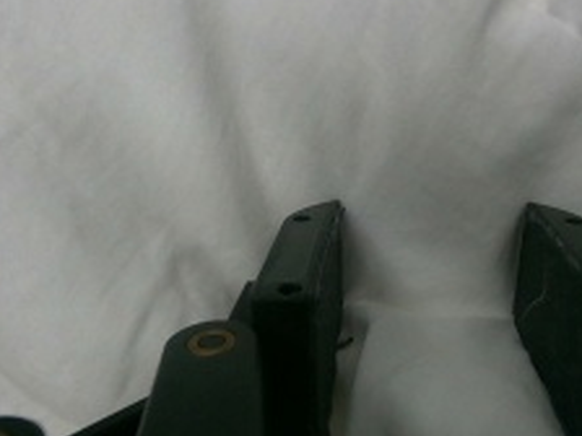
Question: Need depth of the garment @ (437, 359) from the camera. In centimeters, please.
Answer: 10.6

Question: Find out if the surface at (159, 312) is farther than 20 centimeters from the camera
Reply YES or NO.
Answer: NO

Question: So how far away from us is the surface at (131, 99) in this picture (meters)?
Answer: 0.145

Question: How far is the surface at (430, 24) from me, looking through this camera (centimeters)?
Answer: 12.0

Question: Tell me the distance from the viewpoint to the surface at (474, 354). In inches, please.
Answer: 4.1

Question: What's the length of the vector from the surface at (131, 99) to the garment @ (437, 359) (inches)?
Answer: 3.7

